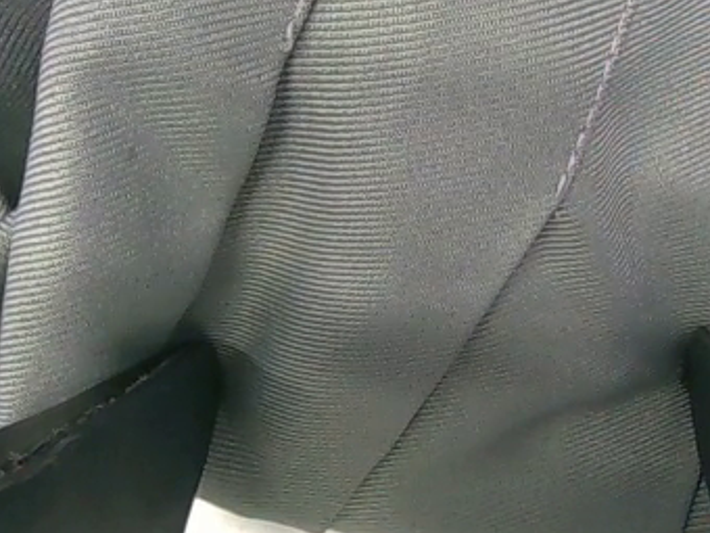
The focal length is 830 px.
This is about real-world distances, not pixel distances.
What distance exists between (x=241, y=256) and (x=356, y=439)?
0.036m

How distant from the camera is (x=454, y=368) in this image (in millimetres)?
138

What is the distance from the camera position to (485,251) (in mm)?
129

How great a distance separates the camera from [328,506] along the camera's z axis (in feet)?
0.476

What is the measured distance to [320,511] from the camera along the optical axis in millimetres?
146

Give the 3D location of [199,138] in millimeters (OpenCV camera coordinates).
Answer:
(-22, -18, 123)

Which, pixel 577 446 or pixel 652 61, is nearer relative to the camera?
pixel 652 61

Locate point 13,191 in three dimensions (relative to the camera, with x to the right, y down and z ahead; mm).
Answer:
(-54, -12, 140)

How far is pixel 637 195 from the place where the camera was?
127mm

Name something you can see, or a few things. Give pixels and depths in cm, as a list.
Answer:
- cloth (500, 120): 12.3 cm

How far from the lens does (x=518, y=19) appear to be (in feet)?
0.389

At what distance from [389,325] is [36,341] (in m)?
0.052

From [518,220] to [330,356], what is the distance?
38 mm

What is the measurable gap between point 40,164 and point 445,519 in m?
0.087

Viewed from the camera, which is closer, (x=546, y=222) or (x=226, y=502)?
(x=546, y=222)

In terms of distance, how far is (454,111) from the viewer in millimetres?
123

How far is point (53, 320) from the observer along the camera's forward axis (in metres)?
0.127
